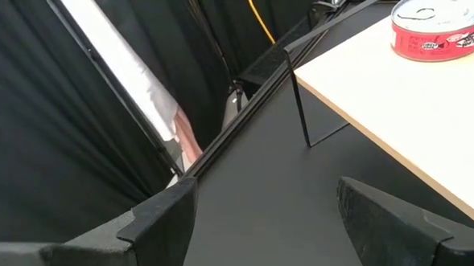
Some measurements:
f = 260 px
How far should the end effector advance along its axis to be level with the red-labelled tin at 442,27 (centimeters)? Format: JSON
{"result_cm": 16.3}
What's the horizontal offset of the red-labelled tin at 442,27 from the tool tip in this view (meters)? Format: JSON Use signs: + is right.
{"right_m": 0.172}
